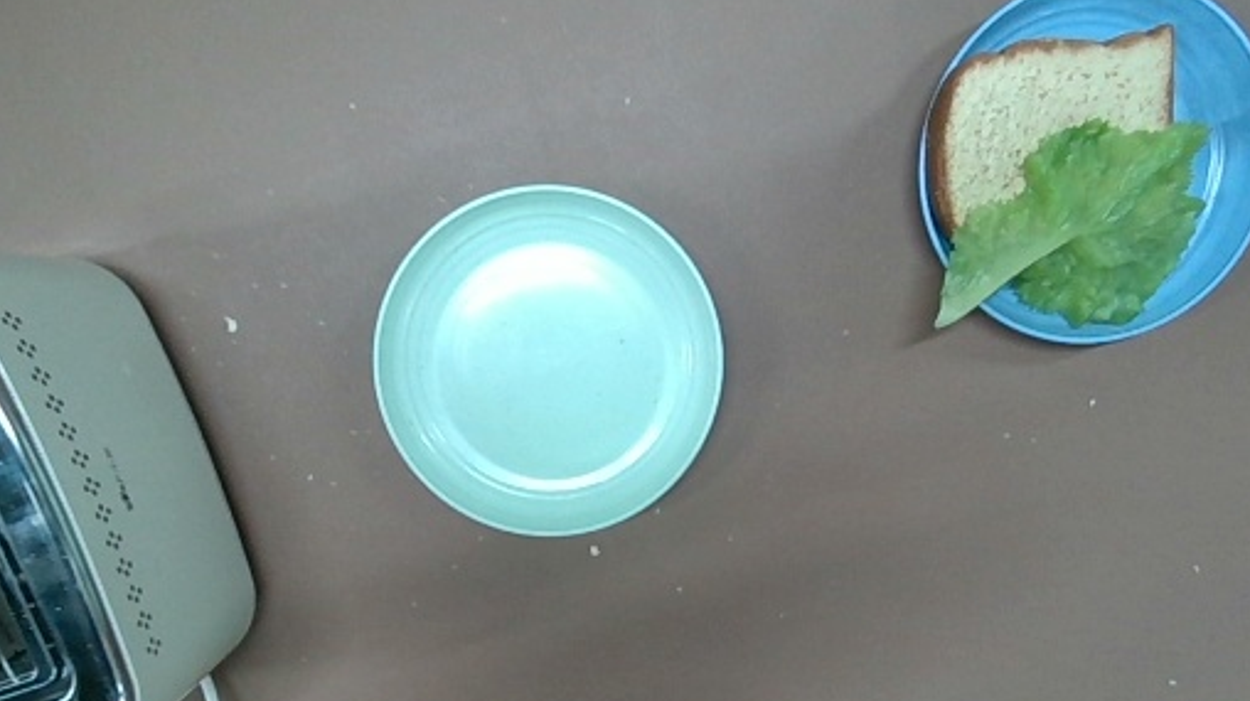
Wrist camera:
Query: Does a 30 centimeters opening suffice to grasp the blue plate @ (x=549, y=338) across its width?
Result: Yes.
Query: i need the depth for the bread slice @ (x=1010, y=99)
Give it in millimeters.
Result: 505 millimeters.
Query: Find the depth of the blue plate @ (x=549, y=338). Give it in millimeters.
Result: 557 millimeters.
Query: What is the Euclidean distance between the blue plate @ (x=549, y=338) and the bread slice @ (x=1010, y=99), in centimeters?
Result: 28.0 centimeters.
